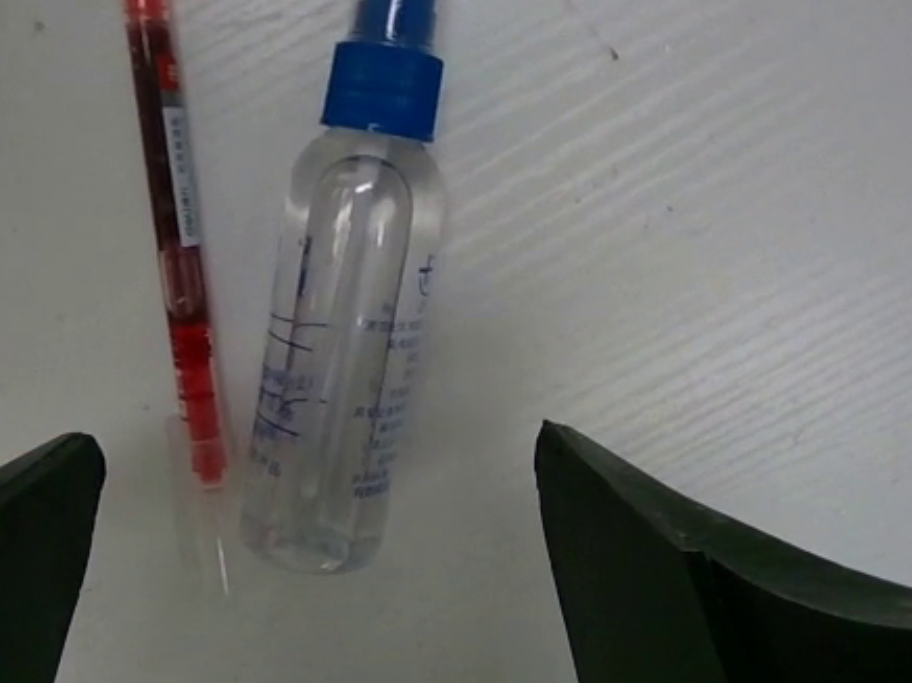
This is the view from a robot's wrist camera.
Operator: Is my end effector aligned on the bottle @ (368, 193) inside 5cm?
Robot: yes
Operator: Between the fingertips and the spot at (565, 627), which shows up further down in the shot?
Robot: In the shot, the spot at (565, 627) appears further down.
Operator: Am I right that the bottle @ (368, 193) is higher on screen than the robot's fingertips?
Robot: Yes.
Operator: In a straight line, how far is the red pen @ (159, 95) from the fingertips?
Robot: The red pen @ (159, 95) is 8.2cm away.
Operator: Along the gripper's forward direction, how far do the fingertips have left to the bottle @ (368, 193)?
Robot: 4.0cm from the fingertips.
